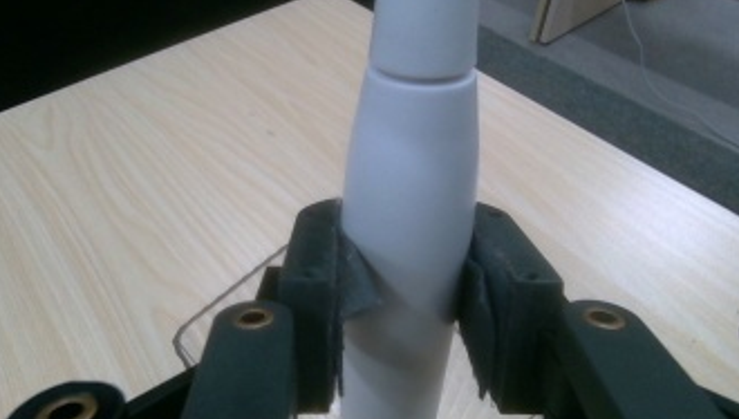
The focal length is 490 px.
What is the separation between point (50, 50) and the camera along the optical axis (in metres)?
0.685

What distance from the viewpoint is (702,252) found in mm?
347

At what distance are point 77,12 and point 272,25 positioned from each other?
1.153ft

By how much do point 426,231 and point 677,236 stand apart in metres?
0.346

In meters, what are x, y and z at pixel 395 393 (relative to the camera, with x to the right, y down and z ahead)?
(0.005, 0.037, 0.097)

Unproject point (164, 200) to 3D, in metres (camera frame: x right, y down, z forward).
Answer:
(-0.158, -0.007, 0.368)

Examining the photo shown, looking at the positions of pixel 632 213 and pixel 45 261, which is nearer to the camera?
pixel 45 261

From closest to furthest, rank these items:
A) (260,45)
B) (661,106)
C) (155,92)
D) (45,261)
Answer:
(45,261) → (155,92) → (260,45) → (661,106)

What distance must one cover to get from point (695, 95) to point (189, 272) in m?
1.704

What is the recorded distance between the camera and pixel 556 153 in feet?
1.354

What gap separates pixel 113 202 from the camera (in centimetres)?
36.5

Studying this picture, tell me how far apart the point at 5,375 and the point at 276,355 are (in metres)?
0.304

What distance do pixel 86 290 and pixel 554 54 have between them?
168.3 cm

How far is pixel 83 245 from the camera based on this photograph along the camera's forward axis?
33.8 cm

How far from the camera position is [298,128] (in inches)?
16.85

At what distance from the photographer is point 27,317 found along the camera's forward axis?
0.984ft

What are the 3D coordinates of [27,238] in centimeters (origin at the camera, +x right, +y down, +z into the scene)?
(-24.6, 2.1, 34.1)

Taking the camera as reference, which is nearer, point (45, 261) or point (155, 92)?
point (45, 261)

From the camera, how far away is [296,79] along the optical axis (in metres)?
0.476

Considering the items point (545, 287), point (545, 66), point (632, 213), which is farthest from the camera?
point (545, 66)

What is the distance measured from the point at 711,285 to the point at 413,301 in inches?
12.87

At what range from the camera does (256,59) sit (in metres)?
0.499

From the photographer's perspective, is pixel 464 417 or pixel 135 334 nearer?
pixel 464 417
